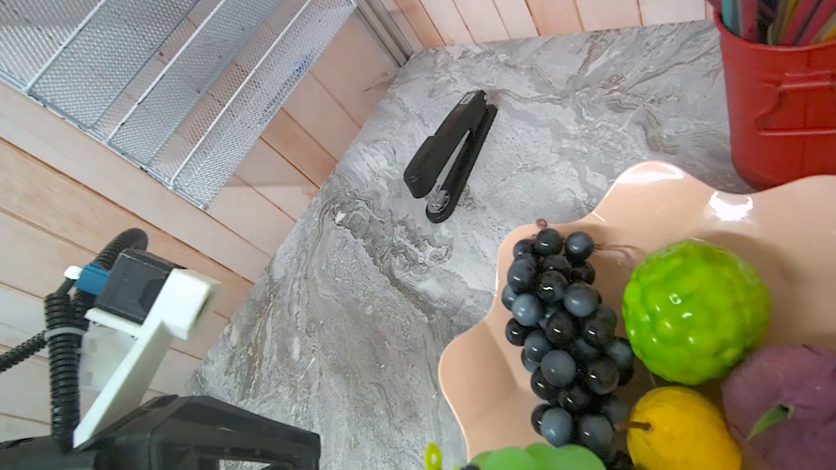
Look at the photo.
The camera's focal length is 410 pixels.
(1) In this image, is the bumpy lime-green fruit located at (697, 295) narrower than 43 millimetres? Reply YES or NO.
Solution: NO
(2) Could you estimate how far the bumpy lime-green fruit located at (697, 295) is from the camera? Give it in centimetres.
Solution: 19.7 centimetres
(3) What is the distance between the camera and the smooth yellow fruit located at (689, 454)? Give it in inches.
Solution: 7.6 inches
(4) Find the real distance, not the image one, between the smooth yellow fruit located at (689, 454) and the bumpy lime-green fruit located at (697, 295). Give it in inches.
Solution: 2.7 inches
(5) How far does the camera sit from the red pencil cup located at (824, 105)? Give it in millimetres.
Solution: 206 millimetres
